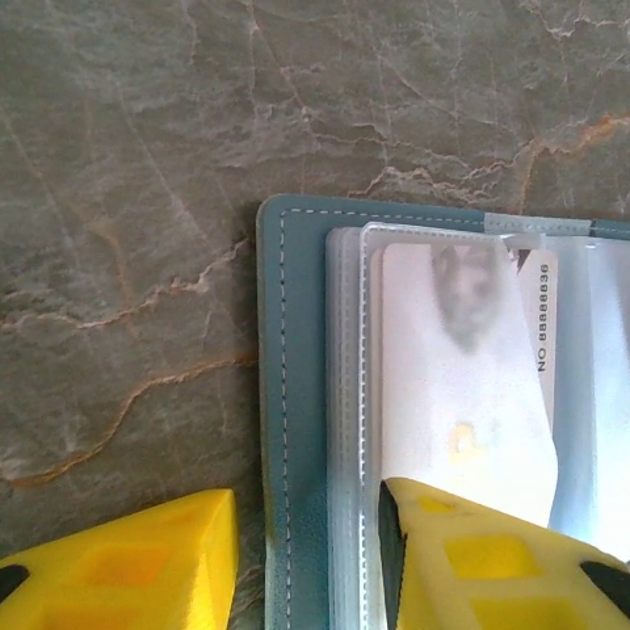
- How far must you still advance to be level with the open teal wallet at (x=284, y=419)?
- 0.6cm
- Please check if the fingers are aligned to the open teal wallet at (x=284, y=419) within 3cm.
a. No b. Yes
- b. Yes
